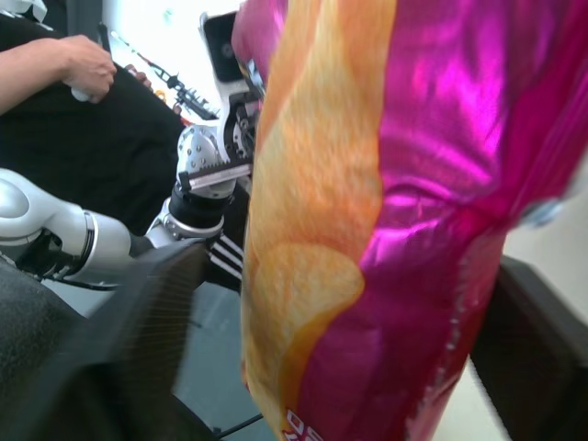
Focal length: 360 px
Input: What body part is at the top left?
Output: hand
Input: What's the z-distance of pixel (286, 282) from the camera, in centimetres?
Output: 7.6 cm
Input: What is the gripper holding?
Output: a shiny pink and orange packet
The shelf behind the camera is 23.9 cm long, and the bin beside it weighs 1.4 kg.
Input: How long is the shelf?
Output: 23.9 cm
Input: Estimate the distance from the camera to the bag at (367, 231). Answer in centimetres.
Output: 6.0 cm
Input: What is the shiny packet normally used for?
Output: holding snack food
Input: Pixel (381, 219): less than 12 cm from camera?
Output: yes
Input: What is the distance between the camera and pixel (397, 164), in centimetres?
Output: 6.0 cm
